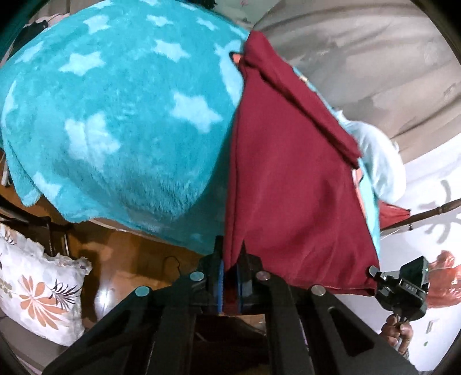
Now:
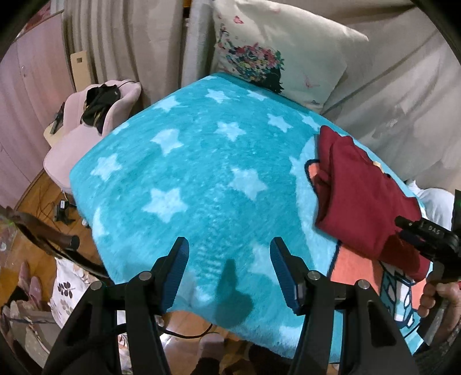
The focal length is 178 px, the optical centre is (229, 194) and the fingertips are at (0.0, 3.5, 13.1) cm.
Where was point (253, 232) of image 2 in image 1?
[174, 83]
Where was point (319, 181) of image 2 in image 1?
[244, 63]
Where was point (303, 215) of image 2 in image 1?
[228, 81]
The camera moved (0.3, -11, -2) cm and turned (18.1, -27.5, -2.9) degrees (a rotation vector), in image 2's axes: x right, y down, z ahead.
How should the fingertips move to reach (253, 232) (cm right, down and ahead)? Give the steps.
Same point in image 1: (174, 83)
Lens distortion: too large to triangulate
Estimated depth ≈ 21.4 cm
Right of the camera = (x - centre x) * depth / focal length = (253 - 229) * 21.4 / 178 = 2.9 cm
Down from the camera = (y - centre y) * depth / focal length = (232 - 194) * 21.4 / 178 = 4.6 cm
From the fingertips = (right, down, depth) - fingertips = (2.9, 4.6, 21.4) - (0.0, 3.5, 13.1) = (2.9, 1.1, 8.3) cm
Would closing now pinch that exact spot? no
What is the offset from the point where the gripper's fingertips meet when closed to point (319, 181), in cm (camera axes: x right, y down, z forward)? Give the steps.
Same point in image 1: (244, 63)
Lens distortion: too large to triangulate
Estimated depth ≈ 26.7 cm
Right of the camera ≈ 14.8 cm
Down from the camera ≈ -2.2 cm
From the fingertips = (right, down, depth) - fingertips = (14.8, -2.2, 26.7) - (0.0, 3.5, 13.1) = (14.8, -5.7, 13.6) cm
Would closing now pinch that exact spot? no
